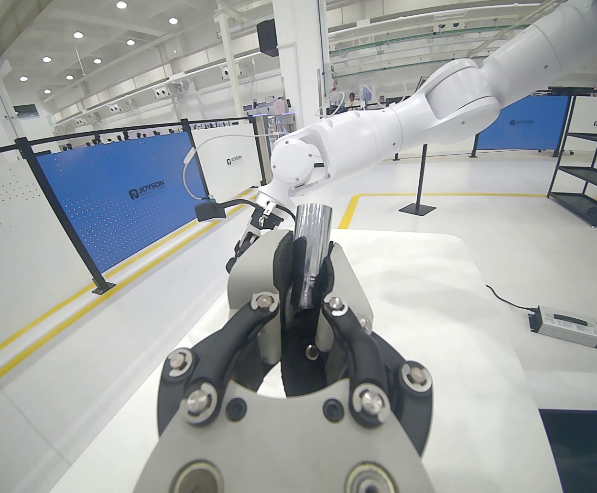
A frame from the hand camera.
1. How far does the spot at (360, 192) lie from the point of view of this shot?
(a) 1.94 metres
(b) 3.28 metres
(c) 5.55 metres
(b)
2. Quick one: depth of the shiny chrome cylinder at (312, 226)?
(a) 0.12 metres
(b) 0.25 metres
(a)
3. depth of the spot at (89, 416)
(a) 0.27 metres
(b) 0.88 metres
(c) 0.49 metres
(b)
4. From the camera, how far is the spot at (281, 122)?
(a) 8.62 metres
(b) 4.75 metres
(b)
5. Estimate how far from the lens the spot at (366, 1) is.
(a) 0.45 metres
(b) 2.16 metres
(c) 0.99 metres
(d) 4.74 metres
(d)
6. Q: distance between the shiny chrome cylinder at (312, 226) and the spot at (233, 106)?
(a) 6.38 metres
(b) 2.93 metres
(a)
7. Checking: how far is the spot at (233, 106) from my camera right now?
(a) 5.33 metres
(b) 1.22 metres
(c) 2.55 metres
(d) 0.59 metres
(a)
